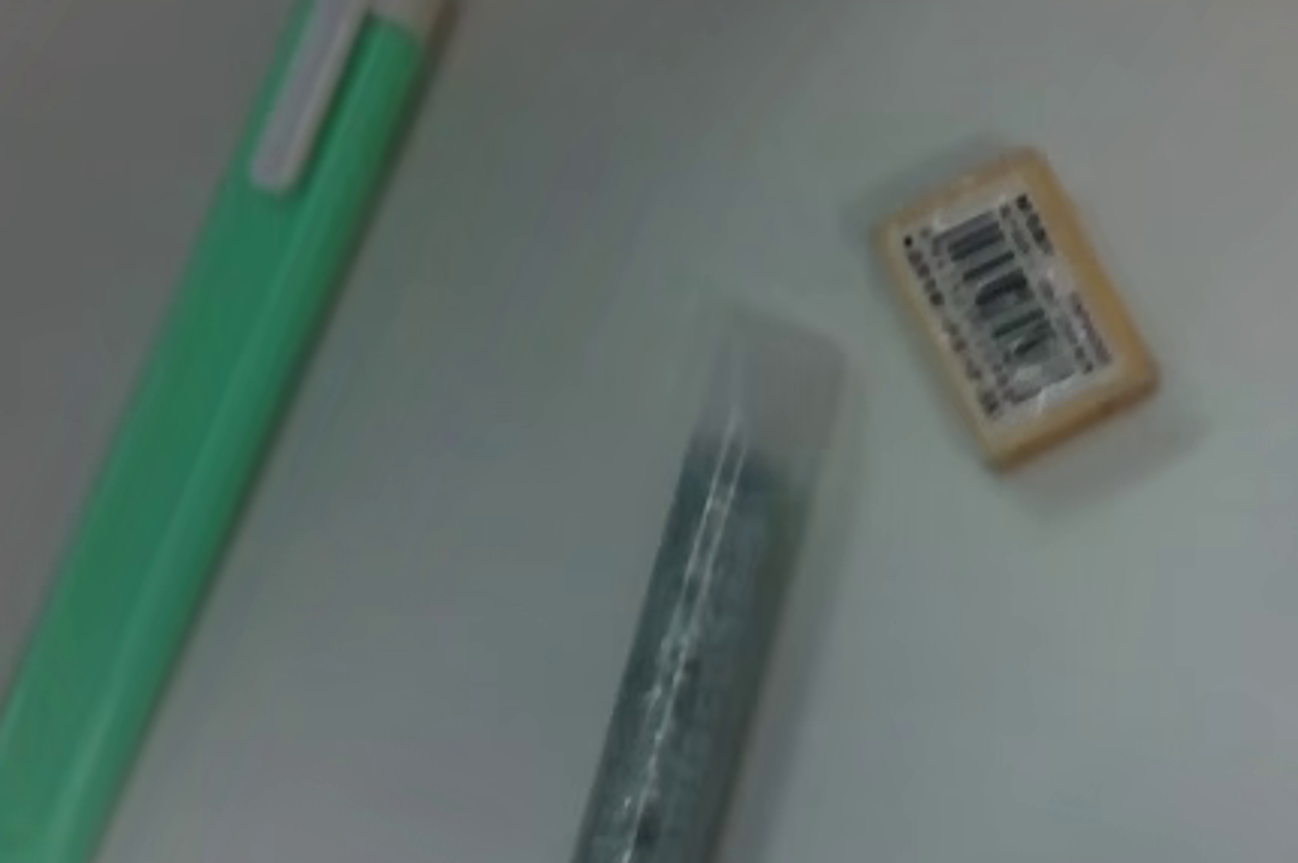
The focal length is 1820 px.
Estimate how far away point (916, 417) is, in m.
0.218
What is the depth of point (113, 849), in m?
0.219
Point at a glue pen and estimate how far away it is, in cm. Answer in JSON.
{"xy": [641, 831], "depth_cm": 20.1}
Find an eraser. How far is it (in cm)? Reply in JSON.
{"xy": [1024, 309], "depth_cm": 21.0}
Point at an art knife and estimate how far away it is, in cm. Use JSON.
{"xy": [137, 541], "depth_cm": 21.7}
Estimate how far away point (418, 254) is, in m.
0.228
